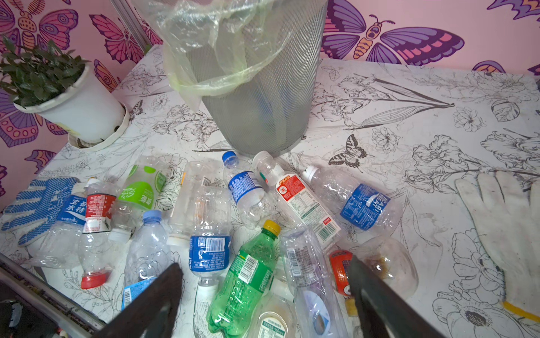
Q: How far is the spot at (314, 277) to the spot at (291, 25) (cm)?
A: 27.8 cm
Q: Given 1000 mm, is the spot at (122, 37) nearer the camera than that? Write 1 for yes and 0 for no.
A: 1
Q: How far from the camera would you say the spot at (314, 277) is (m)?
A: 0.234 m
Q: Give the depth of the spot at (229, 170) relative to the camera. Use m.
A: 0.381 m
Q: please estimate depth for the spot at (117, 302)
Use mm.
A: 334 mm
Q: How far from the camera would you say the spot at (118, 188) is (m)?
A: 0.384 m
